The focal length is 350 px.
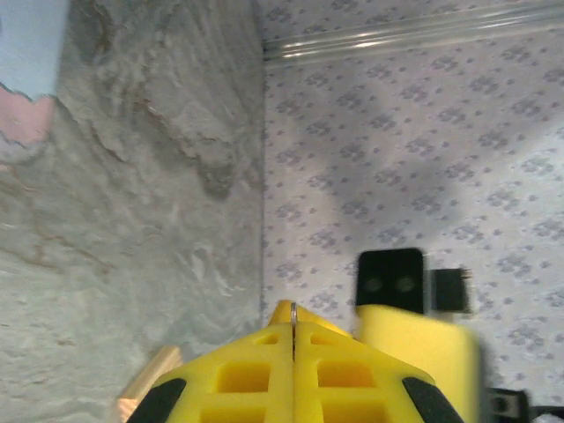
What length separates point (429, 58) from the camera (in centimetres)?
68.7

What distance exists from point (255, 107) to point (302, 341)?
0.563 meters

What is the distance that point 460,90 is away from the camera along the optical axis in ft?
2.147

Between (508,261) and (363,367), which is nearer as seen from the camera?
(363,367)

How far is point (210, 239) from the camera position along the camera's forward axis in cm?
38.8

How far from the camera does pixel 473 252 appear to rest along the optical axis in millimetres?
569

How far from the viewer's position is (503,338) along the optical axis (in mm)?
525

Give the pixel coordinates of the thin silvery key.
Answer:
(293, 310)

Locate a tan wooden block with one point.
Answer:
[145, 388]

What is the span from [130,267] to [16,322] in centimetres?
8.9

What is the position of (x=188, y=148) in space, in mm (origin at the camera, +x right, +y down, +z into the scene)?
(-92, -63, 344)

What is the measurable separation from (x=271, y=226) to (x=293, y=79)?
12.79 inches

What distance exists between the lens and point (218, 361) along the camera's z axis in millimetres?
70

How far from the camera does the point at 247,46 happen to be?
0.572m

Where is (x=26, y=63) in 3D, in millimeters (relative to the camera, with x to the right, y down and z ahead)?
(-135, -79, 183)

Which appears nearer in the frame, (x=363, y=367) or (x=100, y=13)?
(x=363, y=367)

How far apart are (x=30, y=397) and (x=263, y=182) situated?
1.686 ft

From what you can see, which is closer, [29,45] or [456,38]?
[29,45]

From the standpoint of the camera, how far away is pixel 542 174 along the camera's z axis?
581 mm
